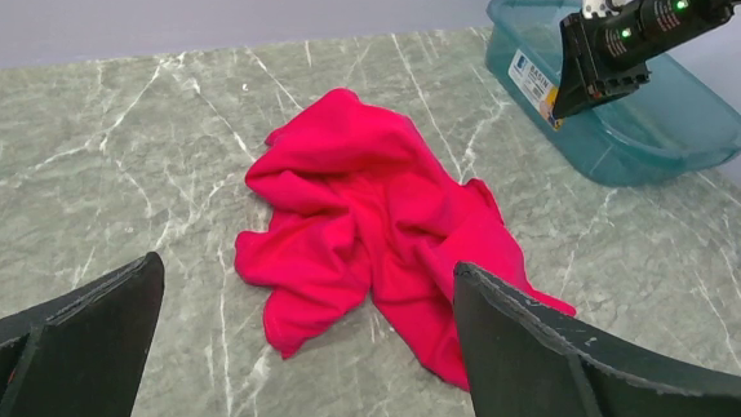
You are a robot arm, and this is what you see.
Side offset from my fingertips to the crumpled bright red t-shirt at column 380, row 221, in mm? 53 right
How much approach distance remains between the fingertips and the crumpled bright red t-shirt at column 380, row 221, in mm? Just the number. 208
